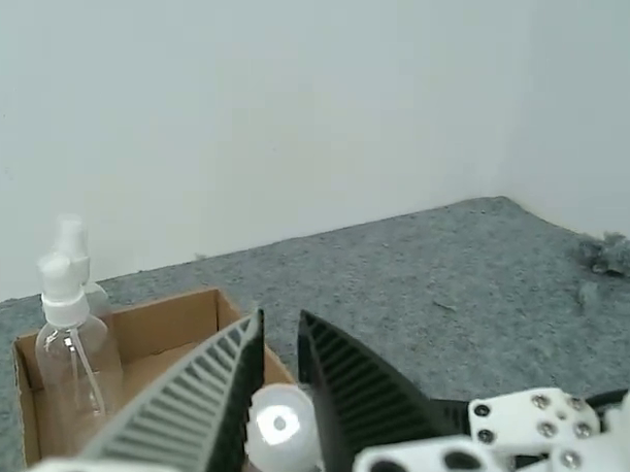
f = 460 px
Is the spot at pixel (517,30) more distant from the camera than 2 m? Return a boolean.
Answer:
False
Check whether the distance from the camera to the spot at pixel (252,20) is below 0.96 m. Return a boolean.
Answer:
True
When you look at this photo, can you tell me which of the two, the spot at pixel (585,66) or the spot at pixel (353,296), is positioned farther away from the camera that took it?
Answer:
The spot at pixel (585,66)
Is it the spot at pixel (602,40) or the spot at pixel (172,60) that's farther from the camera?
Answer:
The spot at pixel (602,40)
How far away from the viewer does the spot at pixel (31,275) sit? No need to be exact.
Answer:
Around 0.47 m
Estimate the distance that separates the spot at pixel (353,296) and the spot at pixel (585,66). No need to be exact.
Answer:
Around 0.46 m
